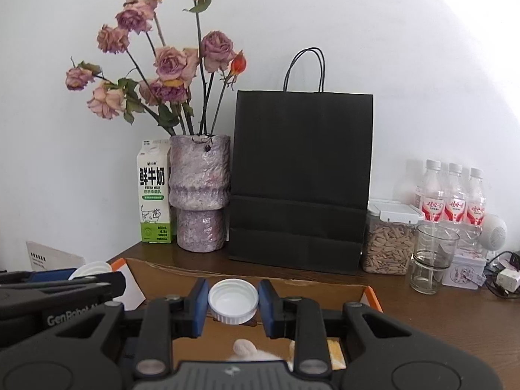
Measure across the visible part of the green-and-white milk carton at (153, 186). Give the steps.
Actual size ≈ 23.7 cm
Edge pixels: (152, 140), (156, 243)
Size in pixels = √((156 − 152)² + (243 − 140)²) = 103 px
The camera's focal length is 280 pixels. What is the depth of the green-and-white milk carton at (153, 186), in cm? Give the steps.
Depth = focal length × actual size ÷ size in pixels = 280 × 23.7 ÷ 103 = 64.4 cm
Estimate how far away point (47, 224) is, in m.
0.907
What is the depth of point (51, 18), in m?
0.667
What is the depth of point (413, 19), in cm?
39.8
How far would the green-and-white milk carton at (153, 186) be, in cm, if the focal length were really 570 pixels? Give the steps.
Depth = focal length × actual size ÷ size in pixels = 570 × 23.7 ÷ 103 = 131.2 cm
